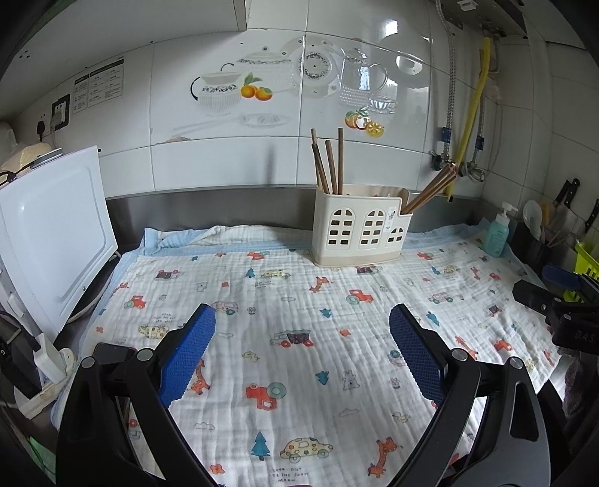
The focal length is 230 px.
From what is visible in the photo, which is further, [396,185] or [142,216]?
[396,185]

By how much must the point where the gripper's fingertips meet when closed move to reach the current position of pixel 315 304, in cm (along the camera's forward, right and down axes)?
(21.2, 2.1, 6.0)

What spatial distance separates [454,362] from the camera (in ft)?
0.20

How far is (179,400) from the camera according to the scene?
7.19 inches

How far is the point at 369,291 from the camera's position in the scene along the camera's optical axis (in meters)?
0.38

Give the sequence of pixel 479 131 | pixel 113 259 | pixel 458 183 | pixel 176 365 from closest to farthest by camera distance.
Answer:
pixel 176 365, pixel 113 259, pixel 479 131, pixel 458 183

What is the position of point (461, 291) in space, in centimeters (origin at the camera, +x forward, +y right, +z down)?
(37.2, 31.6, 9.8)

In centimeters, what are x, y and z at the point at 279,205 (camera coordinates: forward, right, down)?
(49.4, -5.0, -7.9)

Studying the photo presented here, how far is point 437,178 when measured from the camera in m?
0.36

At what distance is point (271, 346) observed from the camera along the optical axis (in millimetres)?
270

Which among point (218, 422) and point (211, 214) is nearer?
point (218, 422)

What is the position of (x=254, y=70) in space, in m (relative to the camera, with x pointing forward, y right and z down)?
(0.365, -0.096, -0.347)

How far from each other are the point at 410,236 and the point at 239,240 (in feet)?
1.42

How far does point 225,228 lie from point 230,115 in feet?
0.79

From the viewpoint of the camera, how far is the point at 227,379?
220 millimetres

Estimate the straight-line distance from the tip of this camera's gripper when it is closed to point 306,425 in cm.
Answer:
15.8

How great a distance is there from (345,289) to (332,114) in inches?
14.19

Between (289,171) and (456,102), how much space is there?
52.3cm

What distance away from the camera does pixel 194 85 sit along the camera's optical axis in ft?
1.16

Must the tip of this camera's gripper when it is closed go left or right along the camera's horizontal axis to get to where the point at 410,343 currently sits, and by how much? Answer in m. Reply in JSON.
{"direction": "right", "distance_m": 0.048}

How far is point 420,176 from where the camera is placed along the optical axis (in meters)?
0.55

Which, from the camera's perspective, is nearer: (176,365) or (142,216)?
(176,365)

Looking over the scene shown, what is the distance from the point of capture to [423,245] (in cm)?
52.9

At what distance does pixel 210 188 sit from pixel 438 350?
1.603 feet

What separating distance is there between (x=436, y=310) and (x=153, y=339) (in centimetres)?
43.9

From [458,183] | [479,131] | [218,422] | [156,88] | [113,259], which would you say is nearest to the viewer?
[218,422]

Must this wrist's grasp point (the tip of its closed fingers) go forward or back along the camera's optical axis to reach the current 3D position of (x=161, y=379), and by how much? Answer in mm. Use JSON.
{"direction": "back", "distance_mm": 73}
